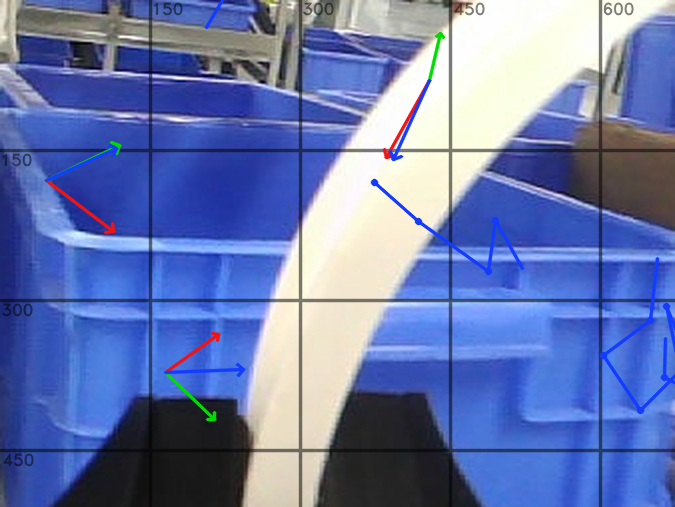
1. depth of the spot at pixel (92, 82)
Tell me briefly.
Roughly 1141 mm.
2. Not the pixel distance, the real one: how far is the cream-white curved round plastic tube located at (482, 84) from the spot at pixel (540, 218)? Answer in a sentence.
I'd say 524 mm.
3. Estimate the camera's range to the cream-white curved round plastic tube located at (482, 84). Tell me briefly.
Roughly 94 mm from the viewpoint.
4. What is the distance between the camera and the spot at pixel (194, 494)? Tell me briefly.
95 mm from the camera.
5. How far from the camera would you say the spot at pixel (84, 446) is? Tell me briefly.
About 388 mm.
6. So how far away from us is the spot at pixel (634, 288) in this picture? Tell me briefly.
467 mm from the camera.
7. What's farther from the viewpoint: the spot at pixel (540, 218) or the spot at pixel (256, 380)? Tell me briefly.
The spot at pixel (540, 218).
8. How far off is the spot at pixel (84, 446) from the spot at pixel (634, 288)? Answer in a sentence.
I get 254 mm.
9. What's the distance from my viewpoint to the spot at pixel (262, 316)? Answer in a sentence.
The spot at pixel (262, 316) sits about 387 mm away.
